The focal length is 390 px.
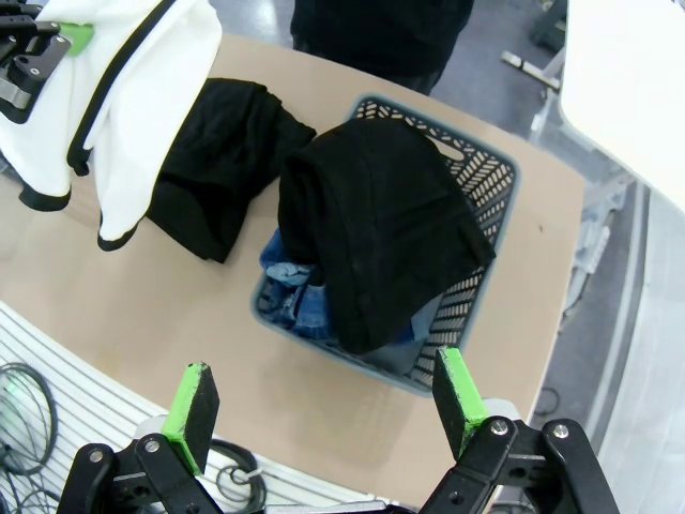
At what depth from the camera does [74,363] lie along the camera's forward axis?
59.8 cm

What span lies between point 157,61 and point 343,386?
425 mm

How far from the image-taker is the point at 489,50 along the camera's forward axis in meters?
1.738

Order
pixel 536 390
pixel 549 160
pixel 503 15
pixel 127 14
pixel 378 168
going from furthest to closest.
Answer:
pixel 503 15, pixel 549 160, pixel 536 390, pixel 378 168, pixel 127 14

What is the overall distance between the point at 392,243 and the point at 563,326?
1.404 meters

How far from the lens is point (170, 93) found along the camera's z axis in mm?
226

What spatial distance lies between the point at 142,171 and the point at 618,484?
5.657 ft

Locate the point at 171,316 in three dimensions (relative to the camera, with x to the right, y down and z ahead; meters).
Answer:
(-0.234, 0.069, 0.498)

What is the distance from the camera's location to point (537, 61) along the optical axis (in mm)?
1748

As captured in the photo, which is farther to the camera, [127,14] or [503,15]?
[503,15]

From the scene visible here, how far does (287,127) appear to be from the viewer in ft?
1.752

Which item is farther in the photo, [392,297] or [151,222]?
[151,222]

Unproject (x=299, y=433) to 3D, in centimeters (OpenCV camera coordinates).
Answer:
(-5.7, 22.0, 47.9)

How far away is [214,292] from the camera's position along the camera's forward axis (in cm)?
50.8

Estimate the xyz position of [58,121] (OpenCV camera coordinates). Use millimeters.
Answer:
(-196, -99, 204)

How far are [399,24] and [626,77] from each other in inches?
23.62

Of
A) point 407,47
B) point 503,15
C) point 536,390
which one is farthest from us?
point 503,15

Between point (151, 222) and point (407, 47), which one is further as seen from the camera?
point (407, 47)

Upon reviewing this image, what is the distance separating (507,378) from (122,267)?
58.0 centimetres

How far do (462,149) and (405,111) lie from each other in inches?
3.45

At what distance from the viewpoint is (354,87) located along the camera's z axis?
587 mm

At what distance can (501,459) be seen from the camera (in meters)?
0.085

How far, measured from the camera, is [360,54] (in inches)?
27.45
